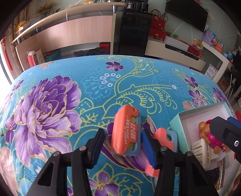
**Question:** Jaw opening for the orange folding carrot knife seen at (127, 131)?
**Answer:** Close to 3.8 centimeters.

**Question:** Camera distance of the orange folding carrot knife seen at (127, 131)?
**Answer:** The depth is 11.1 centimeters.

